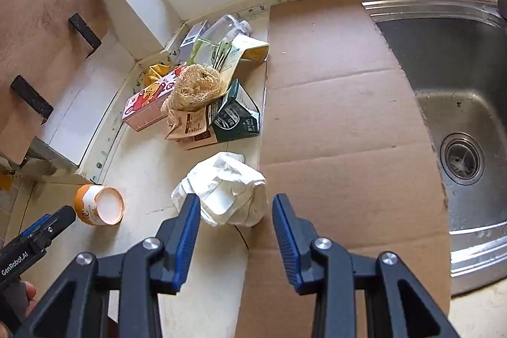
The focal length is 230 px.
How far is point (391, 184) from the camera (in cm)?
14.6
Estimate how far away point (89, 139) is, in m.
0.350
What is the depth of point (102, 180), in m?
0.338
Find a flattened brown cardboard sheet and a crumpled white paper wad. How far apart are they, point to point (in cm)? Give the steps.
Flattened brown cardboard sheet: pixel (340, 113), depth ~ 20.3 cm
Crumpled white paper wad: pixel (224, 187), depth ~ 17.8 cm
Offset in the image plane ~ 12.5 cm
Depth offset = 20.3 - 17.8 = 2.5 cm
Straight-line distance = sqrt(offset in the image plane**2 + depth offset**2) = sqrt(12.5**2 + 2.5**2) = 12.7 cm
